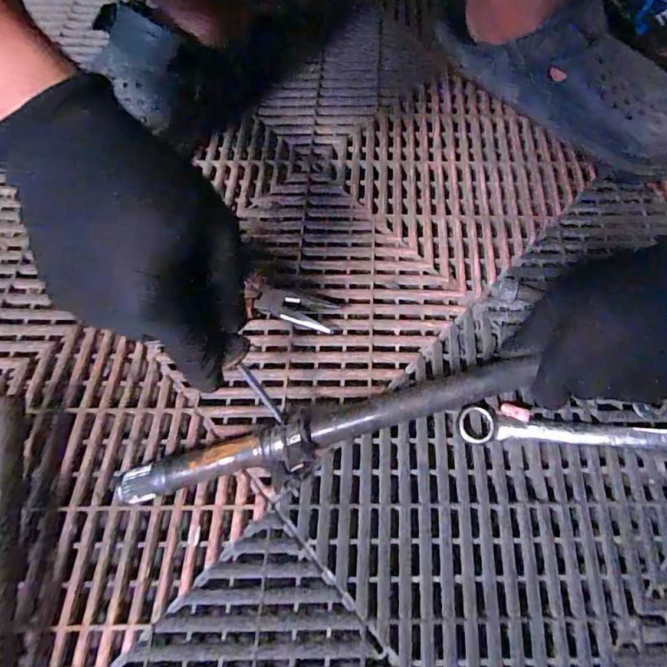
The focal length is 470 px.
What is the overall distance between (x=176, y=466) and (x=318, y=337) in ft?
0.41

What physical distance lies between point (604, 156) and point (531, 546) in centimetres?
32.1

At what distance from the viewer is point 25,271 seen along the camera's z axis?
1.395 feet

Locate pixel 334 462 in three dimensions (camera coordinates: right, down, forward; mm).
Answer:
(4, 85, 346)

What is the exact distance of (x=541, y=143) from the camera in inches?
16.24

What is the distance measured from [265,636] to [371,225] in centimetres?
29.1

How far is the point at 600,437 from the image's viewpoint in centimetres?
32.2

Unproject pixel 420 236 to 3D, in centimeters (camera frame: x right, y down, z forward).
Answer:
(7.7, -8.4, 39.5)

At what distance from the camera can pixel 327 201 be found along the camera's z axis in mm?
418

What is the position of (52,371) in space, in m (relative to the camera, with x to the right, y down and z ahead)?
(-0.199, 0.023, 0.389)

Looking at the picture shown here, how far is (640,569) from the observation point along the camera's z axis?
0.30 m

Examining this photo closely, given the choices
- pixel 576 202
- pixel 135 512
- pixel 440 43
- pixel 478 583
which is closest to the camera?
pixel 478 583

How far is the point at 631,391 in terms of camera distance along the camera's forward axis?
32.9 cm

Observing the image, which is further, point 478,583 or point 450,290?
point 450,290

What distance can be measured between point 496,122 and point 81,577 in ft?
1.57

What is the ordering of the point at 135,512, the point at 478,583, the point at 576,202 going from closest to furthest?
the point at 478,583 → the point at 135,512 → the point at 576,202

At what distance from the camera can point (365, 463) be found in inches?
13.49

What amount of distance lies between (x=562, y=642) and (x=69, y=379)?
0.37 metres

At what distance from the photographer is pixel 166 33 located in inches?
15.47

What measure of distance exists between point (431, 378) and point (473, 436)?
50 millimetres

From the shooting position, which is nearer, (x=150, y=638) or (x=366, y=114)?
(x=150, y=638)

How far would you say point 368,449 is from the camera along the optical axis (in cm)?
34.5
